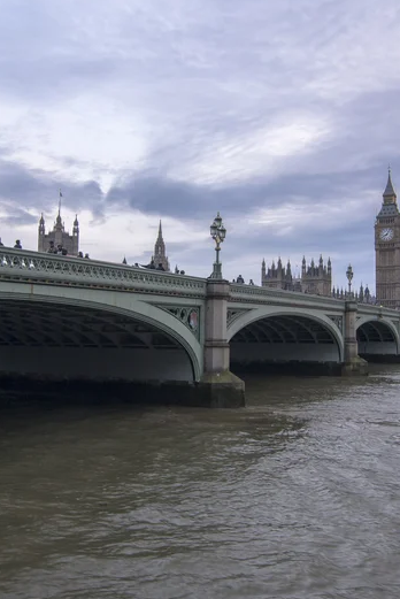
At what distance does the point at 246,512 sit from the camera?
10.4 meters

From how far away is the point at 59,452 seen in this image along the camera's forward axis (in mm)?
15526

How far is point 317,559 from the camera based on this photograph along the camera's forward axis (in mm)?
8289

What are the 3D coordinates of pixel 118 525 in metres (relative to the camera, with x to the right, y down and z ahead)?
(-1.28, 3.56, 9.68)

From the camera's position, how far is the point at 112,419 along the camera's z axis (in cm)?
2079

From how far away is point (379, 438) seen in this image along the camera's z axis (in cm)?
1739

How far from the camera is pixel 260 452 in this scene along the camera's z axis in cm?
1537

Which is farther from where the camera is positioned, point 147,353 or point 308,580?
point 147,353

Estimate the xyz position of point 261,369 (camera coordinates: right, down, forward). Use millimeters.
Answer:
(4392, 5014, 43874)

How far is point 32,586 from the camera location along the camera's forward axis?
24.1ft

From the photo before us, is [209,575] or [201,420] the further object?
[201,420]

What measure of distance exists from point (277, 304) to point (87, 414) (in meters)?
12.0

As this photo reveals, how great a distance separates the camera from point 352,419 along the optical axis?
21.3 metres

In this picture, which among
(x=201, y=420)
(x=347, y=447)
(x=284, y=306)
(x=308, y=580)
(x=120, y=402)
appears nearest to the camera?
(x=308, y=580)

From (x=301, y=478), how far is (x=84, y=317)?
11154 mm

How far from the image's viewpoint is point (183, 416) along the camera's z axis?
2098 centimetres

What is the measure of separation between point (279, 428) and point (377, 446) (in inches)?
148

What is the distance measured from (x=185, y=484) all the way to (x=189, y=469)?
52.1 inches

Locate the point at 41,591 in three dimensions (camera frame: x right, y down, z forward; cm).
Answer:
(-186, 343, 724)

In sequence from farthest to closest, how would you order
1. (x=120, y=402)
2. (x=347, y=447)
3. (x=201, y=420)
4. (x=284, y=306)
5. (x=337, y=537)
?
1. (x=284, y=306)
2. (x=120, y=402)
3. (x=201, y=420)
4. (x=347, y=447)
5. (x=337, y=537)

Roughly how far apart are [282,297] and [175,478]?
62.7 feet

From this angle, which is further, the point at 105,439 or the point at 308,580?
the point at 105,439

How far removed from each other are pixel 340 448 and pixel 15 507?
8.64m
